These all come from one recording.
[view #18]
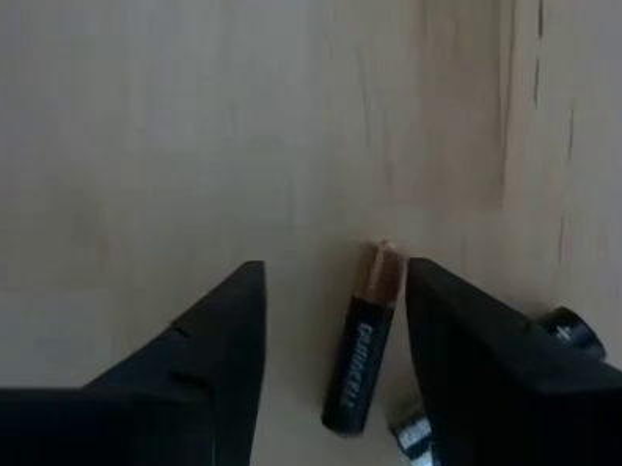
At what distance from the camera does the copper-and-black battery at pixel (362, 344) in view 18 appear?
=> roughly 12 centimeters
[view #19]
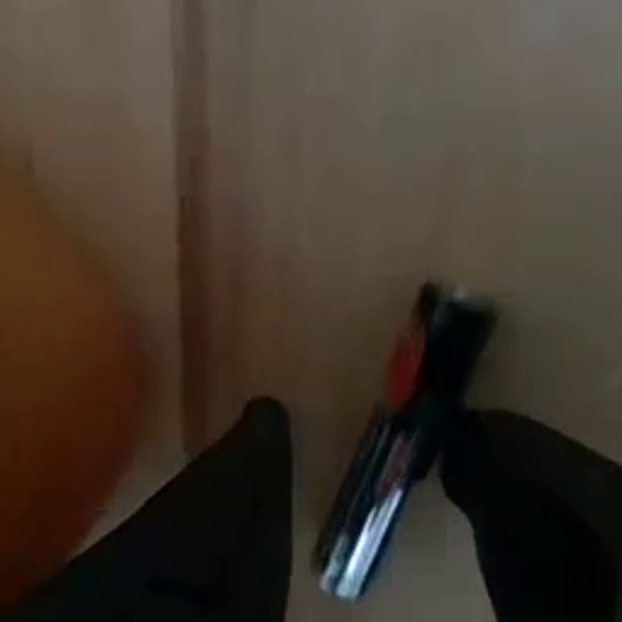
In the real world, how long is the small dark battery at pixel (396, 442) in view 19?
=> roughly 5 centimeters
